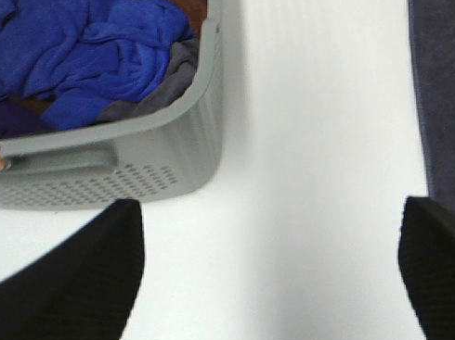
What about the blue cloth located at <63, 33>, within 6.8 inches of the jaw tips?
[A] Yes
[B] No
[B] No
